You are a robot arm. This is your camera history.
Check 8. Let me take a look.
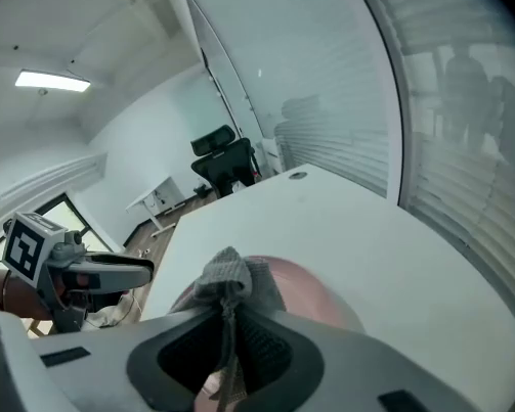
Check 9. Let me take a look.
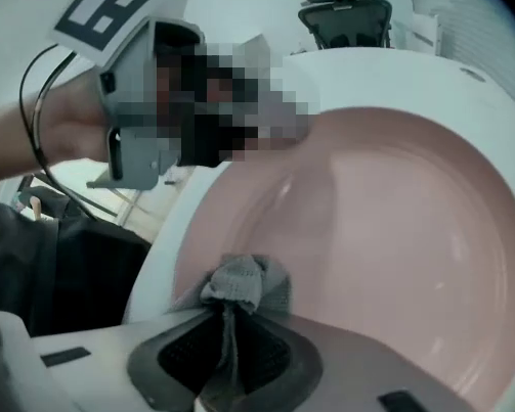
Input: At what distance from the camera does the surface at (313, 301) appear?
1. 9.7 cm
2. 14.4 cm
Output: 1
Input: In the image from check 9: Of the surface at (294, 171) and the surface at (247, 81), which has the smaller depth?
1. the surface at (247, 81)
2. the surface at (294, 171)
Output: 1
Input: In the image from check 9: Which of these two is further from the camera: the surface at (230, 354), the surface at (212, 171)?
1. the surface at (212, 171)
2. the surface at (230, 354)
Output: 1
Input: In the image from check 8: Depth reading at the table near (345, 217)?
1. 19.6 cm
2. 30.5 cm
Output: 2
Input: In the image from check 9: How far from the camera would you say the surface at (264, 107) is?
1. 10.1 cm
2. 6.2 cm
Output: 1
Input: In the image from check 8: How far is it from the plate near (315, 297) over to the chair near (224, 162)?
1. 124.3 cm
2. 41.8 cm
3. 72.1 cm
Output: 1
